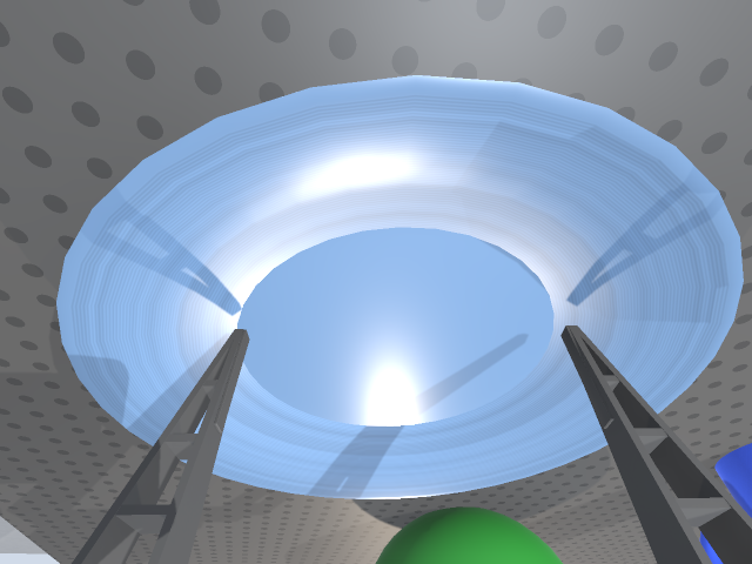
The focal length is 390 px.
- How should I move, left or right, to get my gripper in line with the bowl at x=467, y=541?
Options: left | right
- right
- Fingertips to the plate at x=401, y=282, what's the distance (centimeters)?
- 2cm
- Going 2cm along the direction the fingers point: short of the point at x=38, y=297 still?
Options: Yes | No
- No
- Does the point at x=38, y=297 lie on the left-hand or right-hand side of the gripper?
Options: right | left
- left
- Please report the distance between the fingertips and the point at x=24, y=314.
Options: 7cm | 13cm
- 13cm
